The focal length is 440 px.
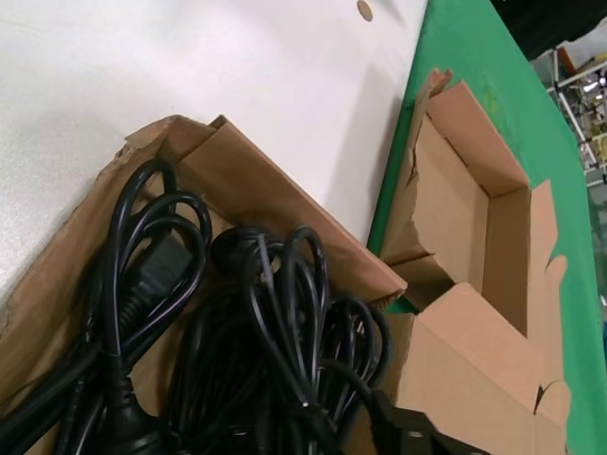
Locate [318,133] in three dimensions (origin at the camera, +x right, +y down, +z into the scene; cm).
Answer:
(1.2, -8.1, 38.3)

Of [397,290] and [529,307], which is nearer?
[397,290]

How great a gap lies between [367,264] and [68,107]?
0.202m

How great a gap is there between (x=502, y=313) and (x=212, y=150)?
0.373 m

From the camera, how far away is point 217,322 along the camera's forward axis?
0.794 feet

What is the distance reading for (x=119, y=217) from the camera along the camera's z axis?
0.199m

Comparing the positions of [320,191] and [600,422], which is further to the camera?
[600,422]

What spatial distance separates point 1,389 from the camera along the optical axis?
0.172 metres

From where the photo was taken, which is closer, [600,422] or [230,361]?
[230,361]

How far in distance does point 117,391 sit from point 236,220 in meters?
0.131

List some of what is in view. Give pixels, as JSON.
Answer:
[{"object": "cables", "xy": [247, 344]}]

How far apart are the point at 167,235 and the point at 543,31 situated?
7.381 ft

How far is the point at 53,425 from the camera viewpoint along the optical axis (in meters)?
0.176

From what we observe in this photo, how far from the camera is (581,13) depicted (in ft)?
6.314

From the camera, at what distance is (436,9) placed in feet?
2.108

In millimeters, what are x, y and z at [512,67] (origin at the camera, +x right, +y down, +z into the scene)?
(387, -295, 826)

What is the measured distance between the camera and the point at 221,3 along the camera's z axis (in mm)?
346

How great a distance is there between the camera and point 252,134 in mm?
329
